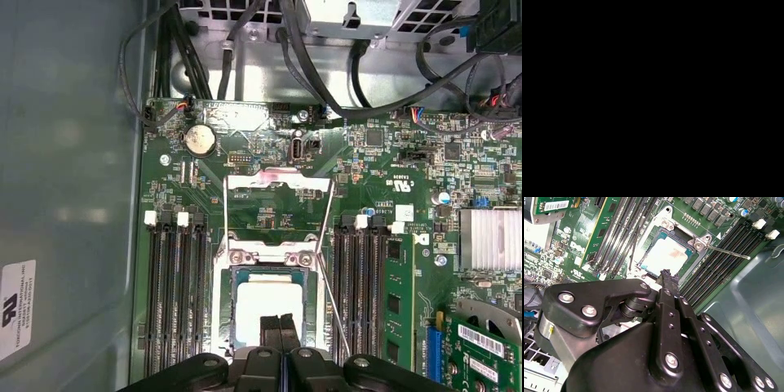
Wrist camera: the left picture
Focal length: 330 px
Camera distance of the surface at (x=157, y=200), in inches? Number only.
8.7
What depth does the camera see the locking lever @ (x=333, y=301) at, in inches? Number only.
8.6
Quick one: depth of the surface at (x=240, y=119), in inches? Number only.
8.9
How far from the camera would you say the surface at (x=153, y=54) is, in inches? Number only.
9.6
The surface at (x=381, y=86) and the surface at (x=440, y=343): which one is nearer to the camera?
surface at (x=440, y=343)
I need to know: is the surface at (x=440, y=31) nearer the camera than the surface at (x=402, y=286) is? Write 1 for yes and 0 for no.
0
